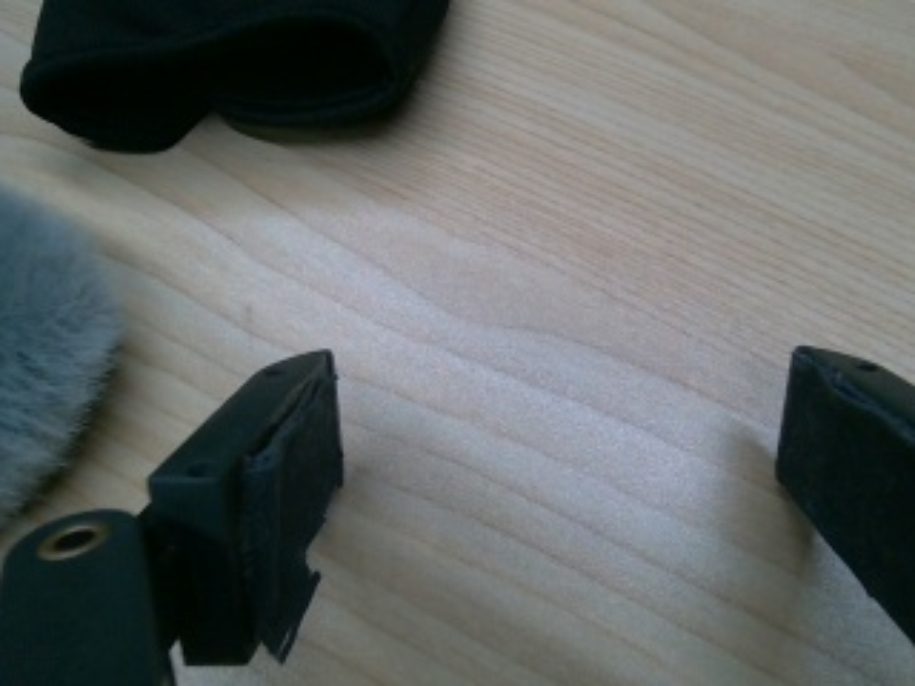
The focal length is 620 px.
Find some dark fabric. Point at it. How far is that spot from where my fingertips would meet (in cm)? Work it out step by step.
Where the fingertips would meet: at (554, 378), depth ≈ 11.2 cm
Dark fabric: at (141, 64), depth ≈ 12.6 cm
Ahead = object depth - fingertip depth = 12.6 - 11.2 = 1.4 cm
Right of the fingertips ≈ -8.3 cm
Down from the fingertips ≈ -6.3 cm
Total distance = √(ahead² + right² + down²) = √(1.4² + (-8.3)² + (-6.3)²) = 10.5 cm
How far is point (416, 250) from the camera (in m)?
0.129
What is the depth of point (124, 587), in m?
0.049
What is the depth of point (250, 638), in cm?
6.0
